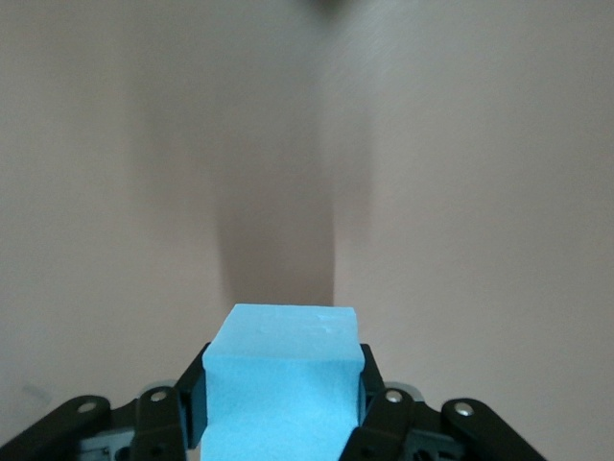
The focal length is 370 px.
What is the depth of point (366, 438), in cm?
8.8
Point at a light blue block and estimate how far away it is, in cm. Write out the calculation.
Pixel: (284, 365)
Endpoints: (207, 382), (358, 385)
Size in pixels = sqrt((358 - 207)^2 + (385 - 382)^2) = 151 px
Real size: about 5.3 cm
Depth = focal length * real size / size in pixels = 370 * 5.3 / 151 = 13.0 cm
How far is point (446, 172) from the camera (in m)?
0.224
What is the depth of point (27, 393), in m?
0.248
